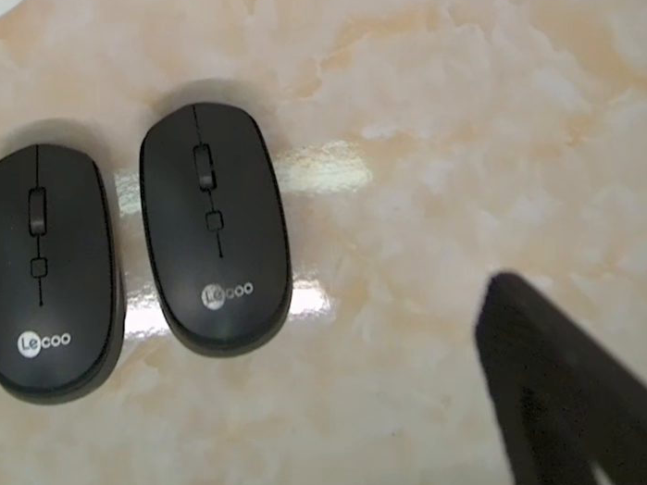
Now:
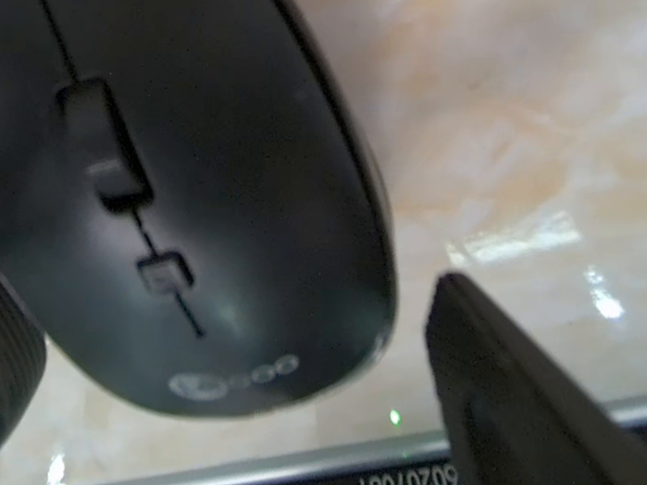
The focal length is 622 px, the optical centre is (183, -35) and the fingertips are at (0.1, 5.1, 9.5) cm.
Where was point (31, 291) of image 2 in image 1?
[157, 231]
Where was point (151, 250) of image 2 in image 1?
[211, 209]
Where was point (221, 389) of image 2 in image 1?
[221, 299]
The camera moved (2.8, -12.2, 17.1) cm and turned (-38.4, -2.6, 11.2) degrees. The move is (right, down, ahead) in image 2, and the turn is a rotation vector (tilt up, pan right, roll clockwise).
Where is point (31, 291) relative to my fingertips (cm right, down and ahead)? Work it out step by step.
Match in image 1: (157, 231)
Lens distortion: small
Corrected for the turn = (157, 231) rotated by (38.4, 2.6, -11.2) degrees = (195, -205)
Disparity in y = -205 − 291 = -496 px
Pixels from centre = -205 − (-35) = -170 px
Depth = (focal length × move down − pixels from centre × move ahead) ÷ disparity = (622 × (-12.2) − (-170) × 17.1) ÷ (-496) = (-7588.4 − (-2907)) ÷ (-496) = -4681.4 ÷ (-496) = 9.4 cm
Right of the camera ≈ -2.3 cm
Down from the camera ≈ 4.6 cm
From the fingertips = (right, down, depth) − fingertips = (-2.3, 4.6, 9.4) − (0.1, 5.1, 9.5) = (-2.4, -0.5, -0.1) cm
Is that point where the fingertips would close? maybe
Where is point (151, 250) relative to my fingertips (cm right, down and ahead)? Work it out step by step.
Match in image 1: (211, 209)
Lens distortion: small
Corrected for the turn = (211, 209) rotated by (38.4, 2.6, -11.2) degrees = (244, -235)
Disparity in y = -235 − 250 = -485 px
Pixels from centre = -235 − (-35) = -200 px
Depth = (focal length × move down − pixels from centre × move ahead) ÷ disparity = (622 × (-12.2) − (-200) × 17.1) ÷ (-485) = (-7588.4 − (-3420)) ÷ (-485) = -4168.4 ÷ (-485) = 8.6 cm
Right of the camera ≈ -0.4 cm
Down from the camera ≈ 3.7 cm
From the fingertips = (right, down, depth) − fingertips = (-0.4, 3.7, 8.6) − (0.1, 5.1, 9.5) = (-0.5, -1.4, -0.9) cm
Is that point where the fingertips would close? maybe
